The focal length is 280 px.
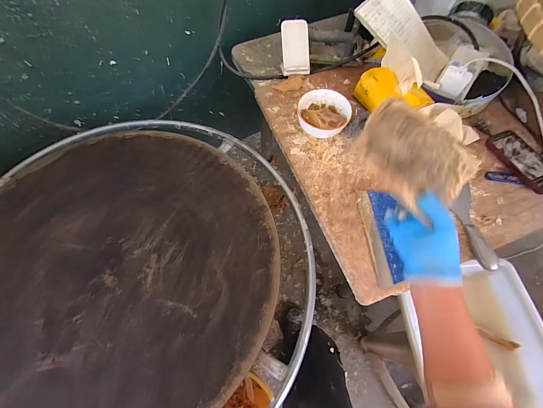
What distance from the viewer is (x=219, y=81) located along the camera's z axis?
98.6 centimetres

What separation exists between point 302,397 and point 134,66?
904 mm

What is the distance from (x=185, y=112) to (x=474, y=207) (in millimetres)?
920

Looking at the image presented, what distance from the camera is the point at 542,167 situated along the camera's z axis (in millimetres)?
592

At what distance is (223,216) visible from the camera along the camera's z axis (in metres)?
0.525

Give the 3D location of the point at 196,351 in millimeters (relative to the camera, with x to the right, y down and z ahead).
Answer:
(-117, 228, 426)

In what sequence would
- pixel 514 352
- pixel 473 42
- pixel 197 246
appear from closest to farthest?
pixel 197 246, pixel 514 352, pixel 473 42

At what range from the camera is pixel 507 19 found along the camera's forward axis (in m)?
0.757

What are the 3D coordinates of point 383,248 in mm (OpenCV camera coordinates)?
(210, 83, 517)

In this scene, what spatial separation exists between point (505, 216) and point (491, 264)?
147 millimetres

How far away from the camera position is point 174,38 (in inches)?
30.68

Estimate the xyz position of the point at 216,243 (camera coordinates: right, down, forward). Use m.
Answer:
(-0.099, 0.071, 0.500)

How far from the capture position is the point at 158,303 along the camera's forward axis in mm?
454

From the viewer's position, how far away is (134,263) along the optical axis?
1.582ft

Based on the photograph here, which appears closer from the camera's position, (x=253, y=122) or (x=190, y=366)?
(x=190, y=366)

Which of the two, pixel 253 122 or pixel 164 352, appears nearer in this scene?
pixel 164 352

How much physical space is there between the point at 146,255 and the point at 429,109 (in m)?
0.672

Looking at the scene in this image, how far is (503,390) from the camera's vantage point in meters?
0.301

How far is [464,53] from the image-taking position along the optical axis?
0.706 metres

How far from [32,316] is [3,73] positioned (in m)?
0.570

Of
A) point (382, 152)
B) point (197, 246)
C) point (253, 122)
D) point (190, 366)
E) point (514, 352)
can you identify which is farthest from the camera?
point (253, 122)

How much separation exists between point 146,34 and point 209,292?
693 mm

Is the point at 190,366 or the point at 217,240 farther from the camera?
the point at 217,240
